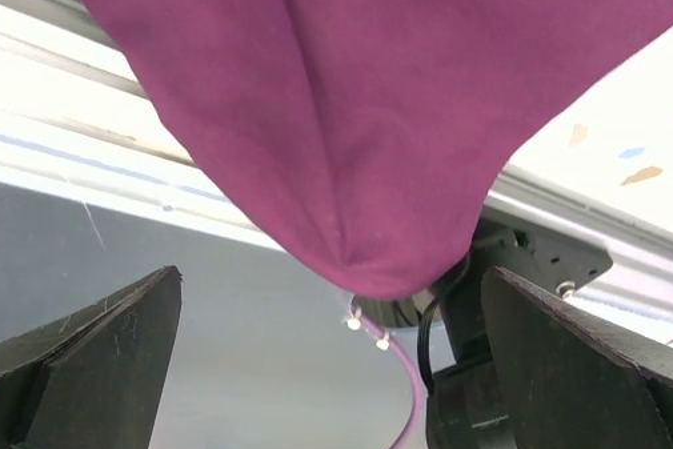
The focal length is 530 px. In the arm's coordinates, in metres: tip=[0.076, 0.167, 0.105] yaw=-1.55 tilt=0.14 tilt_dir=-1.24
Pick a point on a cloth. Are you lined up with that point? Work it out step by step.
Cloth: at (349, 52)
Going straight down, the gripper lands at: (300, 81)
Gap right in the image: about 0.020 m
Gap up in the image: about 0.012 m
Image right, in the arm's axes = (cos(yaw), sin(yaw)) = (cos(-1.55), sin(-1.55)) = (0.021, -1.000)
Image up, in the arm's axes = (-sin(yaw), cos(yaw)) = (1.000, 0.021)
Move = gap right * image right + gap up * image up = 0.020 * (0.021, -1.000) + 0.012 * (1.000, 0.021) = (0.012, -0.020) m
New position = tip + move = (0.076, 0.167) + (0.012, -0.020) = (0.088, 0.147) m
Distance to move = sqrt(0.012^2 + (-0.020)^2) = 0.023 m
Lined up (within 0.02 m)? 0.023 >= 0.02, so no
